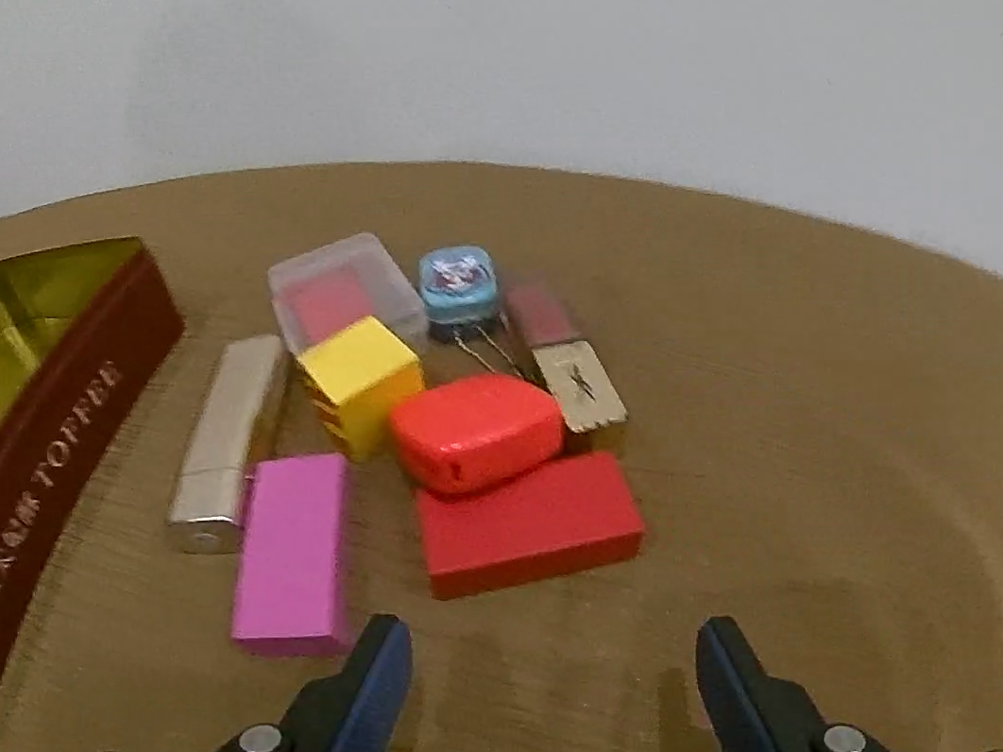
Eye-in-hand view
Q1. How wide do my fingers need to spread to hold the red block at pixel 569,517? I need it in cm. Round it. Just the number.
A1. 3

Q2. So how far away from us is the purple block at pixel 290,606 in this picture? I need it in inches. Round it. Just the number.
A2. 6

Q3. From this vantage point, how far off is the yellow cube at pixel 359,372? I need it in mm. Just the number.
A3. 182

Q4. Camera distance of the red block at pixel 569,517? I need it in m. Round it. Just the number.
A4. 0.17

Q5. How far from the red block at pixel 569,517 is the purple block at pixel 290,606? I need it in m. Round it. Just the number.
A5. 0.08

